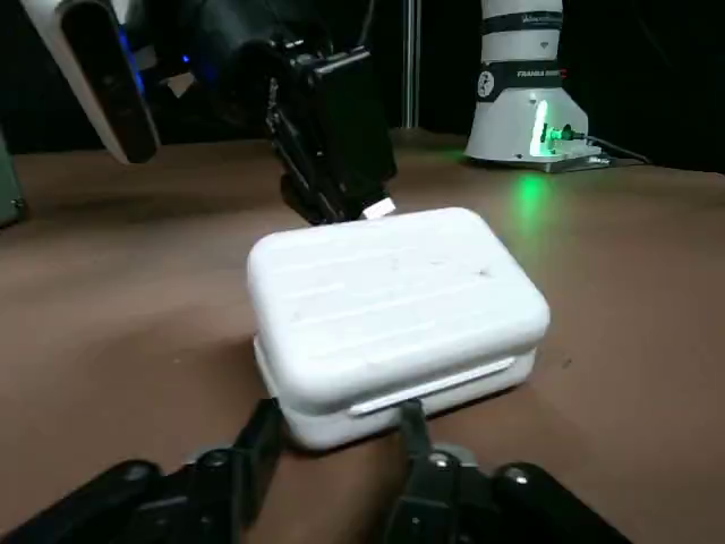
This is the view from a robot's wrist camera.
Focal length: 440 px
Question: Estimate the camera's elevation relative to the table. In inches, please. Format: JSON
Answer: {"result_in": 4.7}

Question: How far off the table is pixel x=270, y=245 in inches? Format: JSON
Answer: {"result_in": 2.6}

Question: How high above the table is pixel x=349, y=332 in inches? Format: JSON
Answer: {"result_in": 1.7}

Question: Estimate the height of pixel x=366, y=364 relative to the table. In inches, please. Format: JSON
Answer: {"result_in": 1.5}

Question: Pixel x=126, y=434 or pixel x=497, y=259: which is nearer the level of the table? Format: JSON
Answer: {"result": "pixel x=126, y=434"}

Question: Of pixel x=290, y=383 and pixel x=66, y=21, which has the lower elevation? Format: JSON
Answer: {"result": "pixel x=290, y=383"}

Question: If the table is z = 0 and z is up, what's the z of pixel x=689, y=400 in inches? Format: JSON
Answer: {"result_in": 0.0}

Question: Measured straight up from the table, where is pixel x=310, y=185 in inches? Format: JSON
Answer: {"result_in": 2.7}

